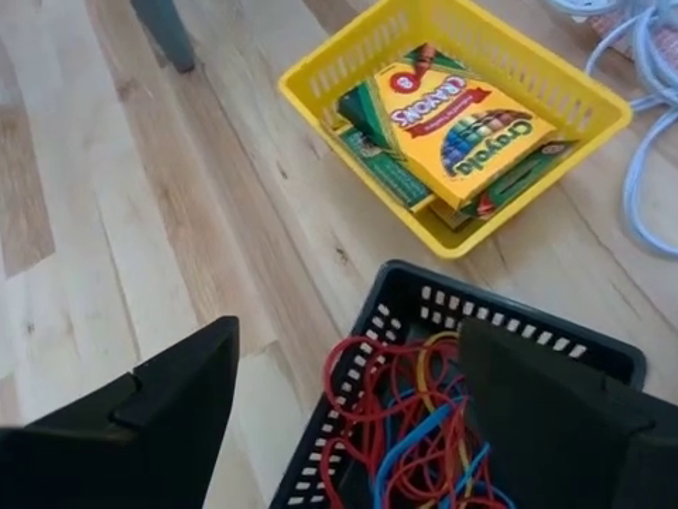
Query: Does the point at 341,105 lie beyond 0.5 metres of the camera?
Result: No
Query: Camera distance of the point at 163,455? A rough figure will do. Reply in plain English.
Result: Around 0.06 metres.
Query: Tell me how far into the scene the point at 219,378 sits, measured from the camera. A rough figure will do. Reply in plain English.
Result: Roughly 0.09 metres.
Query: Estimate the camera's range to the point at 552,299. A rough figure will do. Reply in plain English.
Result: Maybe 0.26 metres.
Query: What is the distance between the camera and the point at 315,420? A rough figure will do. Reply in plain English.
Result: 0.20 metres.
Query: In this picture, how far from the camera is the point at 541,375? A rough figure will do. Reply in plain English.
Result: That's 0.08 metres.
